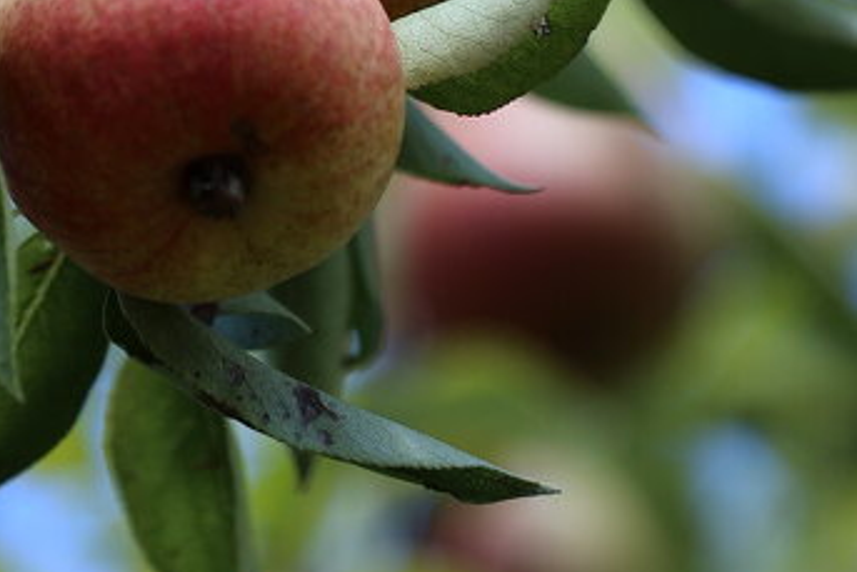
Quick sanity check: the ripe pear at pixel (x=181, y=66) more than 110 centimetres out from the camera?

No

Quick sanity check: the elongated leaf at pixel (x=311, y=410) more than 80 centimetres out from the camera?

No

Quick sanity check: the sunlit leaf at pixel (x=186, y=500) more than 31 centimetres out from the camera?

Yes

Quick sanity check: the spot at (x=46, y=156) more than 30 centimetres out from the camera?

Yes

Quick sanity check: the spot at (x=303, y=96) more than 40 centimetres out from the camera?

Yes

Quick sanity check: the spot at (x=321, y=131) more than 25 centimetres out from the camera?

Yes

